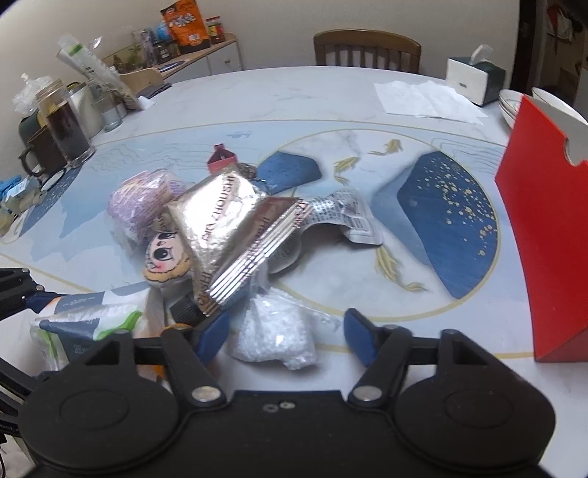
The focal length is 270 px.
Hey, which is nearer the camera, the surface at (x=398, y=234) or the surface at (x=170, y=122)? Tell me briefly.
Going with the surface at (x=398, y=234).
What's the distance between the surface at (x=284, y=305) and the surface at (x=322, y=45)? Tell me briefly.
Just about 1.18 metres.
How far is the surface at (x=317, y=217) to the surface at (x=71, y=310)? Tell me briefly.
I'd say 0.18 metres.
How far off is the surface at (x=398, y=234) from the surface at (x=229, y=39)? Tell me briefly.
Close to 1.25 metres.
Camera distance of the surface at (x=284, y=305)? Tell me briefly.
It's 0.14 metres away.
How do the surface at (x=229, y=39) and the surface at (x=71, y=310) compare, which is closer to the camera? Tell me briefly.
Should be the surface at (x=71, y=310).
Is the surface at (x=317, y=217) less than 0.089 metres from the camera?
no
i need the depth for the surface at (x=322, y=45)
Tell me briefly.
It's about 0.90 metres away.
